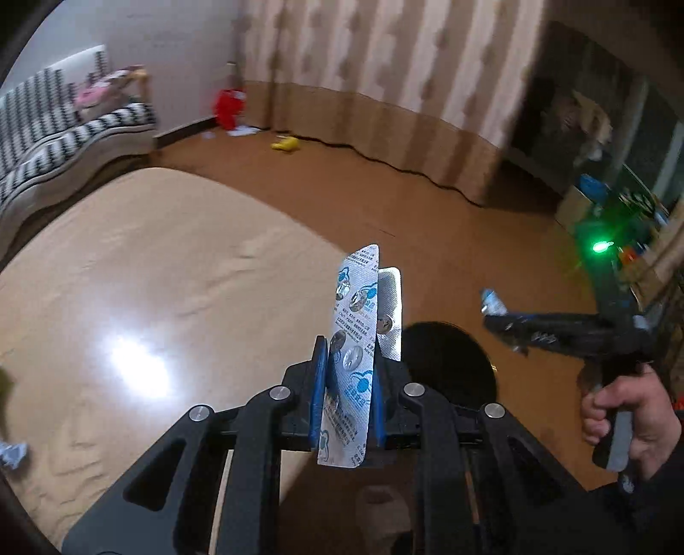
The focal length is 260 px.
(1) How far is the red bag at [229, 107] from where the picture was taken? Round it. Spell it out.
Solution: One hundred sixty-five centimetres.
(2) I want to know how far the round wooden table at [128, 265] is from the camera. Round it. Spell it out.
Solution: Twenty-one centimetres.
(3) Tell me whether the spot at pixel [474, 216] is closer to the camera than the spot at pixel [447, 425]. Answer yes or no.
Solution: No.
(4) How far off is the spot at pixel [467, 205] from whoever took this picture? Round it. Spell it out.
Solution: One hundred forty-five centimetres.
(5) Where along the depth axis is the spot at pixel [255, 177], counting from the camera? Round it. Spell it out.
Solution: One hundred twenty-four centimetres.
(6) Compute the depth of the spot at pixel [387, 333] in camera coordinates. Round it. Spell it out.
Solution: Twelve centimetres.
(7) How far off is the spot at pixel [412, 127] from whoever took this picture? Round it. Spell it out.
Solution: One hundred thirty-six centimetres.
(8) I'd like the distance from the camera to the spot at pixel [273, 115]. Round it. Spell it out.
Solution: One hundred seventy centimetres.
